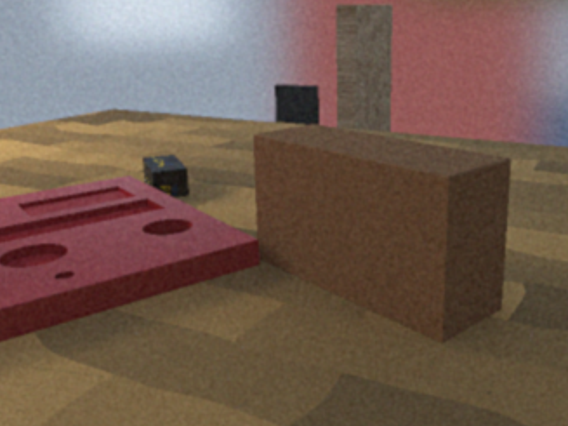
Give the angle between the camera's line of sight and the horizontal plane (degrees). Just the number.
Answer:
18
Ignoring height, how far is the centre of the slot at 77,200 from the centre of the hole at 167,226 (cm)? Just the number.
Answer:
11
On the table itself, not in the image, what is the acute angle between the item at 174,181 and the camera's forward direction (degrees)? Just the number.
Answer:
19
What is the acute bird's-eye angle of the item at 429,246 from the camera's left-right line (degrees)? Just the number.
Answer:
51
